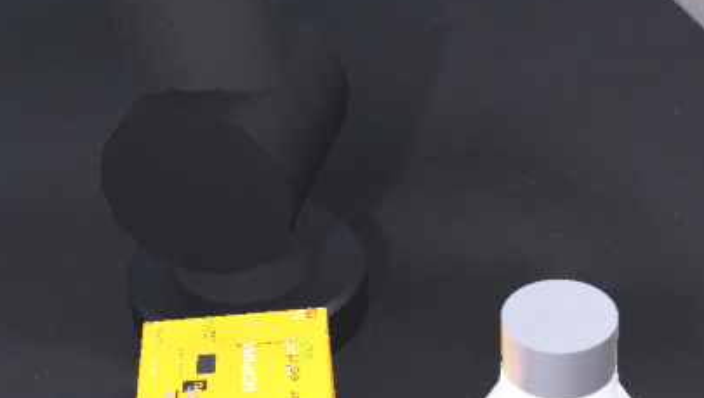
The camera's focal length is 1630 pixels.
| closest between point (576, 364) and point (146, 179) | point (576, 364) |
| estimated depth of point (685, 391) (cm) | 84.6 |
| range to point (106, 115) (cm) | 111.0 |
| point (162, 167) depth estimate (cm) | 81.3 |
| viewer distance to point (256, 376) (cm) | 58.2 |
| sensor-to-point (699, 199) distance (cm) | 98.6 |
